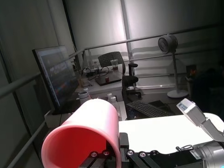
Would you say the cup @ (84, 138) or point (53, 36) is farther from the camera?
The more distant is point (53, 36).

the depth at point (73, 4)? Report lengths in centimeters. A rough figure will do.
The depth is 314 cm.

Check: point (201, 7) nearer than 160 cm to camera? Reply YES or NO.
NO

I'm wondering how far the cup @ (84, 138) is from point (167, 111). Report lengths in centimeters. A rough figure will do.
About 110 cm, straight-line.

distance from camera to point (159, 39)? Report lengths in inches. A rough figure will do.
110 in or so.

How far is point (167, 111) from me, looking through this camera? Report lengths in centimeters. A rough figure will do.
About 122 cm.

